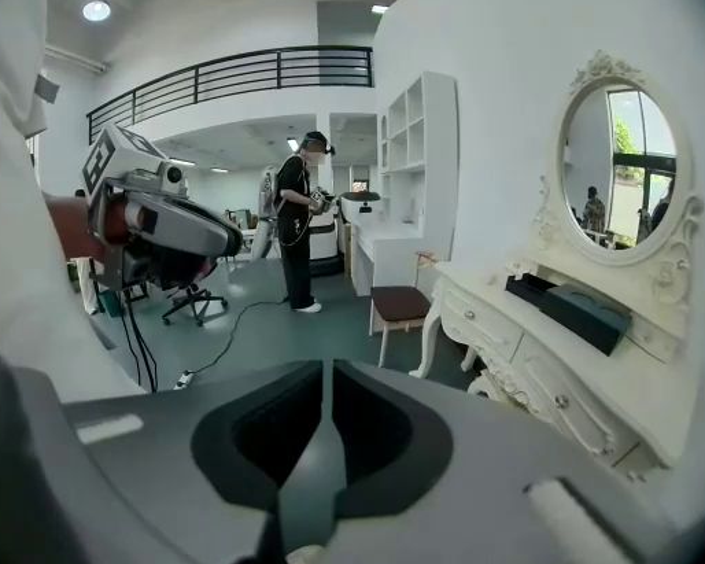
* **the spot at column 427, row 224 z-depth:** 1.39 meters
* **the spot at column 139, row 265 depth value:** 0.15 meters
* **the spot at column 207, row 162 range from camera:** 3.65 meters
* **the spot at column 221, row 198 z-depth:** 4.12 meters
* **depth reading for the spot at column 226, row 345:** 1.46 meters
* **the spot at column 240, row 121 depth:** 2.41 meters
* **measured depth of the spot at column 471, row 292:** 0.71 meters
